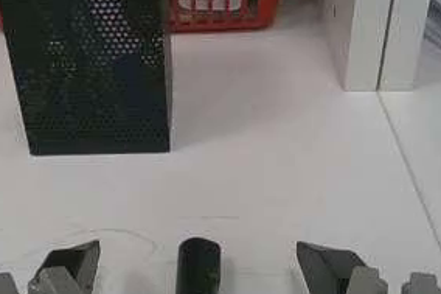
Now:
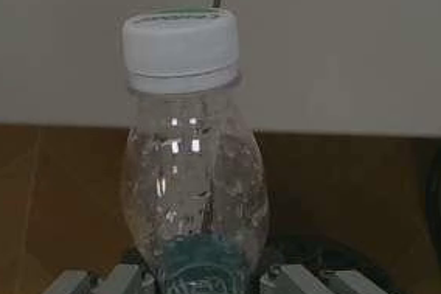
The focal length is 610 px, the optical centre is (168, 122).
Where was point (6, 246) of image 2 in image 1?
out of view
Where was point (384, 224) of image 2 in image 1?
out of view
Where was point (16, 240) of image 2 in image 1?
out of view
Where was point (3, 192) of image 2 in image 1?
out of view
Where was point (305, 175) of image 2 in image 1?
out of view
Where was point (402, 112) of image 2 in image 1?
out of view
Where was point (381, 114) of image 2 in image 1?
out of view
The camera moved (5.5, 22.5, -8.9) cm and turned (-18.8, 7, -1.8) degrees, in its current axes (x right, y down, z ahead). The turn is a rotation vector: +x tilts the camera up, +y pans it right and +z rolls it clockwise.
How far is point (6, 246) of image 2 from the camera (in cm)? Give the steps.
Same point in image 1: out of view, so can't triangulate
Depth ≈ 94.0 cm
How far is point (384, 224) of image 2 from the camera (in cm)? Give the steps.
Same point in image 1: out of view, so can't triangulate
Depth ≈ 101.6 cm
